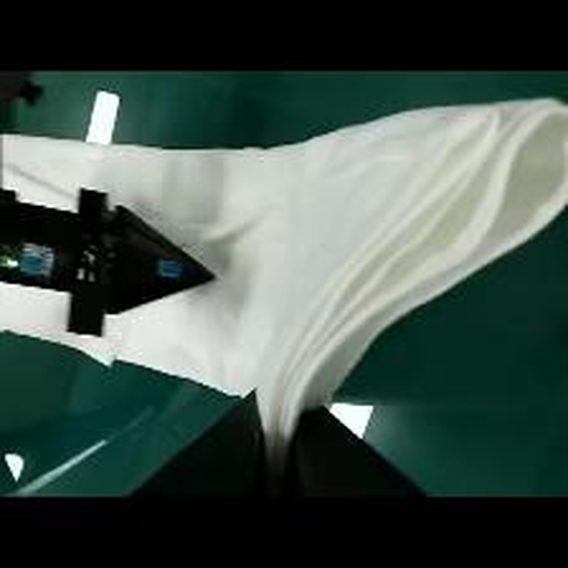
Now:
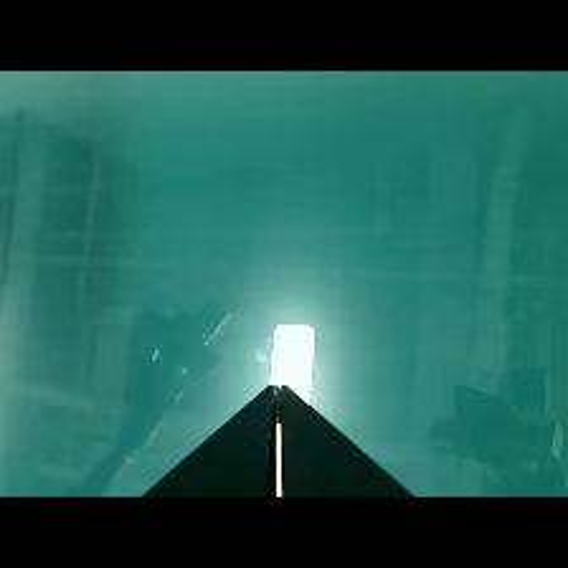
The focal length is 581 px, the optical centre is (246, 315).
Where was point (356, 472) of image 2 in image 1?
on the gripper
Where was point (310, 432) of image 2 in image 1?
on the gripper
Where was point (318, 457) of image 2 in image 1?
on the gripper
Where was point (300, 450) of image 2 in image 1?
on the gripper
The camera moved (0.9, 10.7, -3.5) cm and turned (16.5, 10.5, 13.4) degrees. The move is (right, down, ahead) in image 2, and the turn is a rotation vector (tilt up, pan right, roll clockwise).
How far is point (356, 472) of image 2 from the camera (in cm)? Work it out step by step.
In image 1: it moves with the camera, so can't triangulate
Depth ≈ 11.2 cm
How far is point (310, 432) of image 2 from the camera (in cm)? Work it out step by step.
In image 1: it moves with the camera, so can't triangulate
Depth ≈ 13.3 cm
